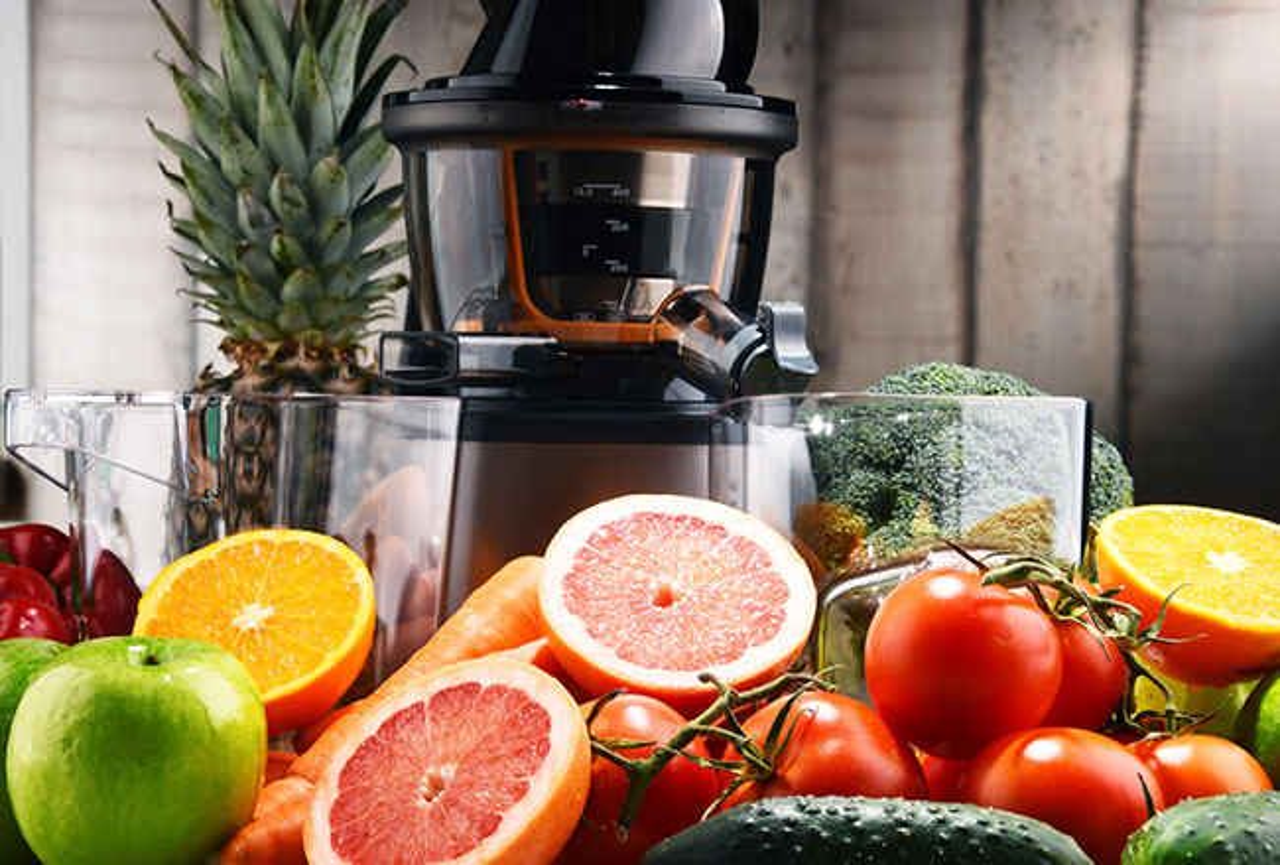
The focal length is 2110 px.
closer one? the orange half seen at column 272, row 615 / the red tomato seen at column 832, row 753
Answer in JSON. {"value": "red tomato"}
Set the gripper width for the transparent juicer bowl seen at column 900, row 489: how wide is it? Measure in centimetres. Answer in JSON. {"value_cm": 13.8}
Tell me the width of the grapefruit half seen at column 674, row 598 in the real world. Measure in centimetres. Answer in JSON. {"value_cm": 10.1}
How wide is the orange half seen at column 272, row 615, for grasping purposes? Measure in centimetres. Answer in JSON. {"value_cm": 8.3}
